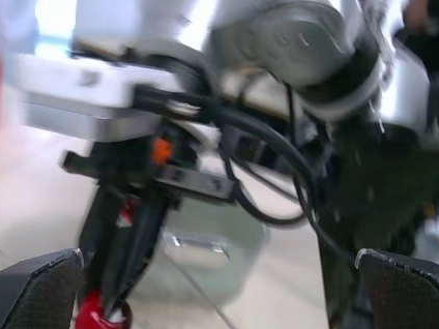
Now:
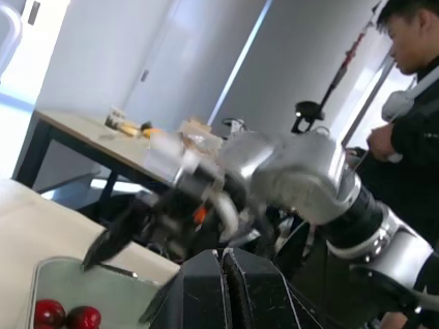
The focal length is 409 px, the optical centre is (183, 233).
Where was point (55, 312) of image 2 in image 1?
hidden
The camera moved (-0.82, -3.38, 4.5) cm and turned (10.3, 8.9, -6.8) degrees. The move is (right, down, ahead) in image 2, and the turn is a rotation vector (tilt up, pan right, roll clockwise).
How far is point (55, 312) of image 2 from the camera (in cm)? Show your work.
Match in image 1: hidden, so can't triangulate
Depth ≈ 35.4 cm
